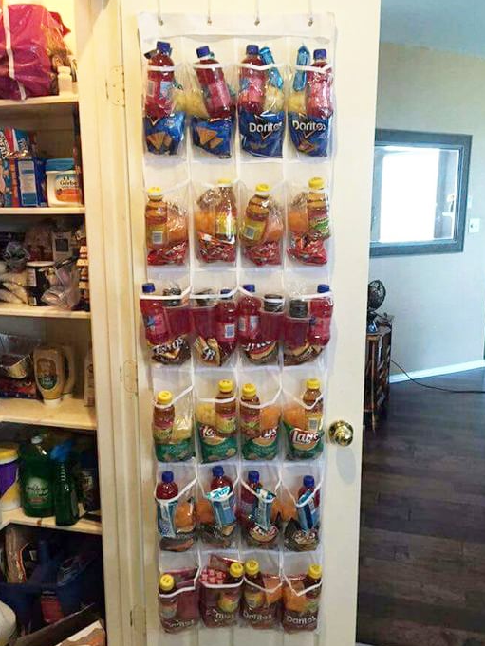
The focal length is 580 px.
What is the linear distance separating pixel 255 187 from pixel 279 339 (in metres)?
0.37

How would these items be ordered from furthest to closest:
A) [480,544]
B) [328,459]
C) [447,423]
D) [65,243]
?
[447,423]
[480,544]
[65,243]
[328,459]

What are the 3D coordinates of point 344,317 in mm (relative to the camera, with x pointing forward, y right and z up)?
(1458, 254, 14)

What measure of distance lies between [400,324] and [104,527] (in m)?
3.41

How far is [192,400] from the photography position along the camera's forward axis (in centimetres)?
149

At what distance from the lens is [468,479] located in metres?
3.13

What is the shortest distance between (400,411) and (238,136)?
313 cm

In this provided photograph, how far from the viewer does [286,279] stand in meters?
1.43

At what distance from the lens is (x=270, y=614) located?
1.57 meters

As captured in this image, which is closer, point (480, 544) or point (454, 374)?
point (480, 544)

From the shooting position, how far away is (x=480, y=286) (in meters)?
4.90

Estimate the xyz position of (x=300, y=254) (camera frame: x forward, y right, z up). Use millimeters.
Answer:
(1397, 139, 163)

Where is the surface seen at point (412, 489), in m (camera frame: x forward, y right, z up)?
(3.04, 0.89, -0.87)

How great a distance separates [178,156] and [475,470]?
2.65 metres

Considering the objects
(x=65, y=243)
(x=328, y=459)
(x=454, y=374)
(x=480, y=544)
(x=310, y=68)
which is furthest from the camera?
(x=454, y=374)

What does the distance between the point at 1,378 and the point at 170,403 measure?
0.77 metres

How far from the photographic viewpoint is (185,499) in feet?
4.97

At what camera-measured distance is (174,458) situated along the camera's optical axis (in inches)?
58.0

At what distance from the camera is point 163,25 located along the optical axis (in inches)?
52.4

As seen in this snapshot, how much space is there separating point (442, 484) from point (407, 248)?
2.02 metres

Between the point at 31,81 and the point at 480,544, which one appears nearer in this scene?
the point at 31,81

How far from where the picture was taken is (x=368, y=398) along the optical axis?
378 centimetres
